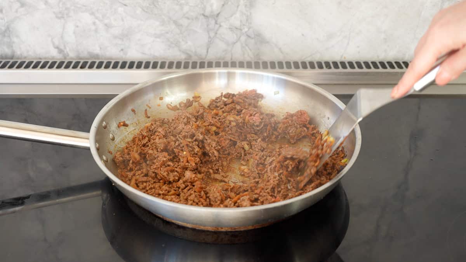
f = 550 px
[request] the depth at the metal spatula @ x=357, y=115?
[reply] About 55.2 centimeters.
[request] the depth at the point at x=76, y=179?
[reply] About 66.5 centimeters.
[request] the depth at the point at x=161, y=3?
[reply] About 81.3 centimeters.
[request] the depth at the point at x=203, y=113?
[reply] About 74.8 centimeters.
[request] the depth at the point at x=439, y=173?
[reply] About 67.4 centimeters.
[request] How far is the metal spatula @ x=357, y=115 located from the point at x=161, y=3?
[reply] About 38.9 centimeters.
